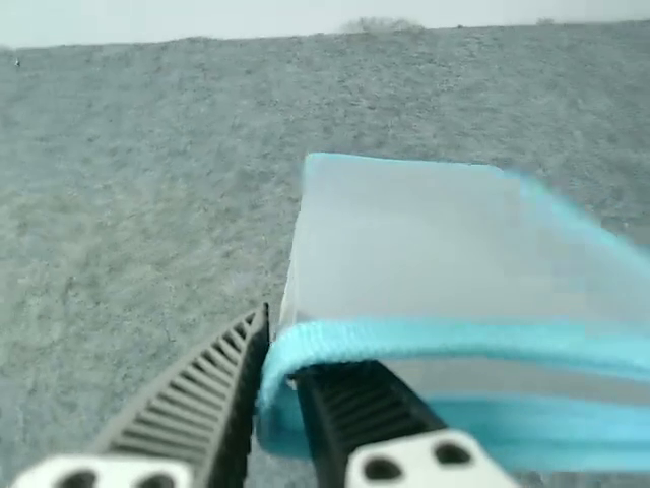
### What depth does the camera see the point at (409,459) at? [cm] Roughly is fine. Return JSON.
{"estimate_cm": 7}

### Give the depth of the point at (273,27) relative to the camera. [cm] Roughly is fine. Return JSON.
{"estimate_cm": 40}

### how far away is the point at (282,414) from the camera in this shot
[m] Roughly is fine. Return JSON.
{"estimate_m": 0.11}

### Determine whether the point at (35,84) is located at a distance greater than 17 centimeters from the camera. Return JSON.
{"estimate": true}

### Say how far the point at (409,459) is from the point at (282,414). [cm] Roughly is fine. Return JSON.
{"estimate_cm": 4}

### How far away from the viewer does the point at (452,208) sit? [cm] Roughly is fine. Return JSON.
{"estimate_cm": 24}

